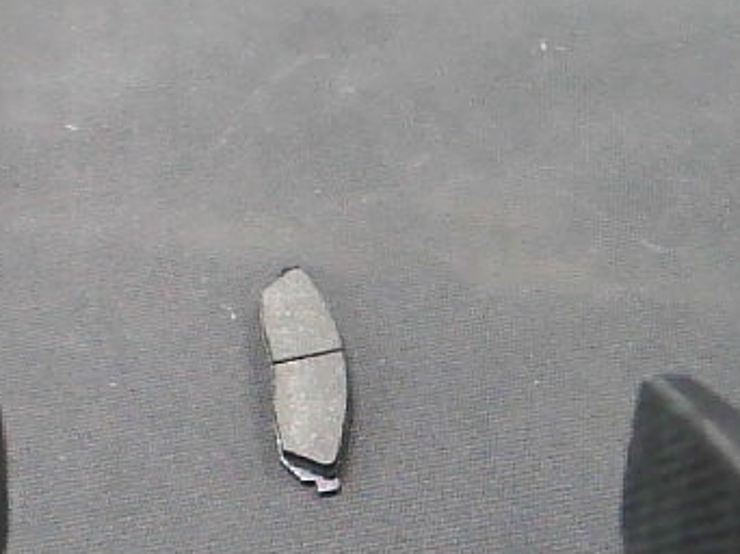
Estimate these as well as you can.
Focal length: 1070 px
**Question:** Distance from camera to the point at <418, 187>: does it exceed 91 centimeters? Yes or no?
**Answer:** no

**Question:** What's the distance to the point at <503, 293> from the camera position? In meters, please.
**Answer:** 0.523 meters

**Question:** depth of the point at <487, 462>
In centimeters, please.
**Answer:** 47.4 centimeters

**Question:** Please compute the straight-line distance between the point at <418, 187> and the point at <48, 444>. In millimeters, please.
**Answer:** 223 millimeters

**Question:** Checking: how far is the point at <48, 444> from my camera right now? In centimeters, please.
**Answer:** 47.8 centimeters

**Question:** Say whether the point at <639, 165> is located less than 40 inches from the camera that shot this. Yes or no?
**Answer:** yes

